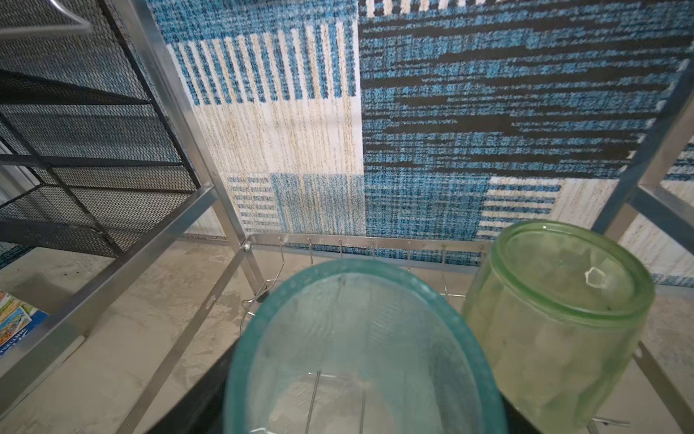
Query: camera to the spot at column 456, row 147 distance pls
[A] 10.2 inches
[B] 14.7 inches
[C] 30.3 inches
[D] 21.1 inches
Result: A
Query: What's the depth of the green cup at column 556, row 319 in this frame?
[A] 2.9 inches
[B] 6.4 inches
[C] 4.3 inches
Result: C
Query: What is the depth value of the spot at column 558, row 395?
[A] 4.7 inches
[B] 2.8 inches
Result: A
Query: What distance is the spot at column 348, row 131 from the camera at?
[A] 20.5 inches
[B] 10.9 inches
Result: B
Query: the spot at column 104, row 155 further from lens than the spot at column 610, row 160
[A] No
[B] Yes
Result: B
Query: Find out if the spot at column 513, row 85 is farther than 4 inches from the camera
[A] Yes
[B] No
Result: A
